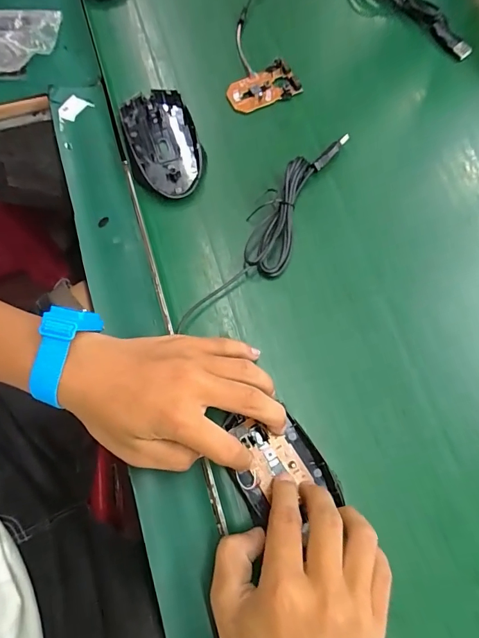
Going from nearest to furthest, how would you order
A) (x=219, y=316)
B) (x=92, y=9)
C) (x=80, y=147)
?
(x=219, y=316) < (x=80, y=147) < (x=92, y=9)

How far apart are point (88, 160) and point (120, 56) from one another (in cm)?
12.5

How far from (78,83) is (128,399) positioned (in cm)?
31.9

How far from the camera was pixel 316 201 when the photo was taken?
0.403 meters

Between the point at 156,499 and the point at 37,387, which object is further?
the point at 156,499

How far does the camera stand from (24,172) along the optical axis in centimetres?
49.7

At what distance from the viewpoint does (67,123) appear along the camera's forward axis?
387mm

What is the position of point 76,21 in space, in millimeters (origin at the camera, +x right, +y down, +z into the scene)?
(-165, -296, 431)

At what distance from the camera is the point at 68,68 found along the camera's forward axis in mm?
408

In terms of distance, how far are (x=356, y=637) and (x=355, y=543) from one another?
45 millimetres

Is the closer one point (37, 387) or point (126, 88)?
point (37, 387)

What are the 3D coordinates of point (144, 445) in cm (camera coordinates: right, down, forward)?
(-6.1, 8.1, 25.1)

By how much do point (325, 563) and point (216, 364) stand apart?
133 mm

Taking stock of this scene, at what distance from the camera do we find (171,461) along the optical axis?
0.255m

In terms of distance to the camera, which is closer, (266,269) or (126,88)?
(266,269)

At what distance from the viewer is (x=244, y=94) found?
0.415 metres

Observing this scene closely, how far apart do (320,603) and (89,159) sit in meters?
0.380

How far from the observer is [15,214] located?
3.095 ft

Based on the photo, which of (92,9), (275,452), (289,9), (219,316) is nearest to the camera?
(275,452)

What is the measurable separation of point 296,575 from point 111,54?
1.552 feet

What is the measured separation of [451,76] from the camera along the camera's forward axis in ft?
1.655

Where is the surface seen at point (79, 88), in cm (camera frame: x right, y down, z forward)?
(-15.1, -21.3, 39.6)

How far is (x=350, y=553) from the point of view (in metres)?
0.224
